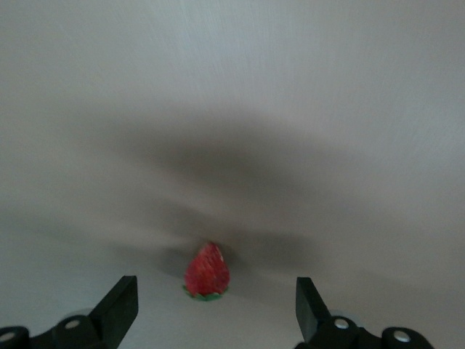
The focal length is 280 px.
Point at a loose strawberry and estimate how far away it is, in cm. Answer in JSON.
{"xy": [206, 272], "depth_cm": 18.3}
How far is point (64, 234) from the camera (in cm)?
19.1
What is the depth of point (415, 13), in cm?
15.9
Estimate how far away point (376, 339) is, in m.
0.103
